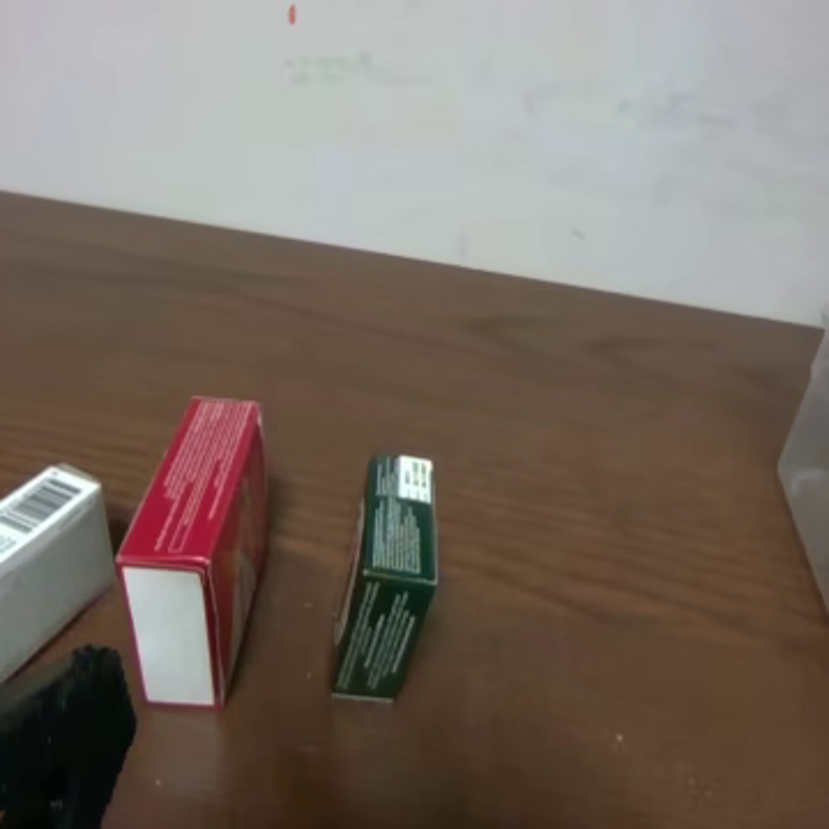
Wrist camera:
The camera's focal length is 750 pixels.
**Question:** The red box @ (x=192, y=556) sideways from the fingers: how far?
a) left: 0.081 meters b) right: 0.081 meters
**Answer:** a)

**Question:** How far in front of the end effector tip, along its axis, is the red box?
a) 0.621 meters b) 0.350 meters c) 0.197 meters d) 0.111 meters
**Answer:** d)

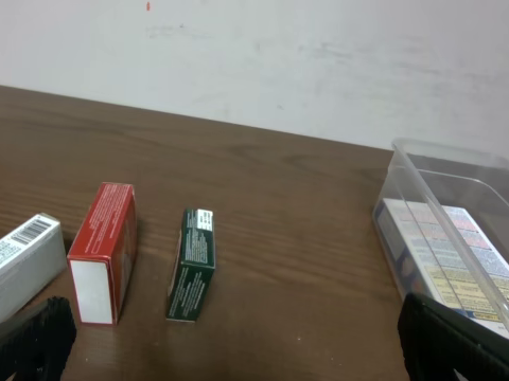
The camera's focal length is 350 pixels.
**Question:** The red box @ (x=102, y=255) sideways from the fingers: how far?
a) right: 0.081 meters b) left: 0.081 meters
**Answer:** b)

**Question:** How far in front of the end effector tip, along its axis, is the red box?
a) 0.110 meters b) 0.159 meters
**Answer:** a)

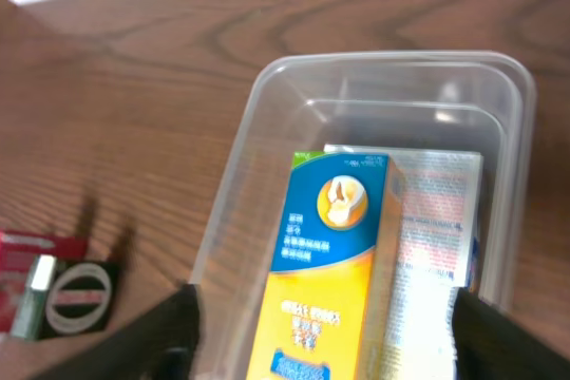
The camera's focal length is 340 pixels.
**Question:** The red box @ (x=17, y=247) sideways from the fingers: how far?
a) right: 0.268 meters b) left: 0.268 meters
**Answer:** b)

**Question:** How far in front of the end effector tip, along its axis, is the red box?
a) 0.531 meters b) 0.172 meters c) 0.365 meters d) 0.251 meters
**Answer:** b)

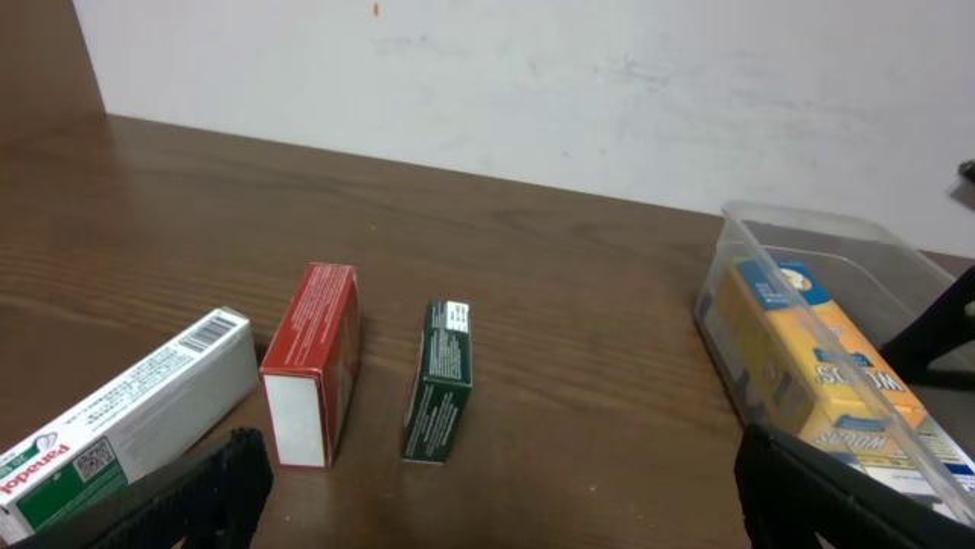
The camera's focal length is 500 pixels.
**Question:** The white box @ (x=133, y=426) sideways from the fingers: how far?
a) right: 0.160 meters b) left: 0.160 meters
**Answer:** b)

**Question:** How far in front of the end effector tip, along its axis, is the white box @ (x=133, y=426)?
a) 0.096 meters b) 0.146 meters
**Answer:** a)

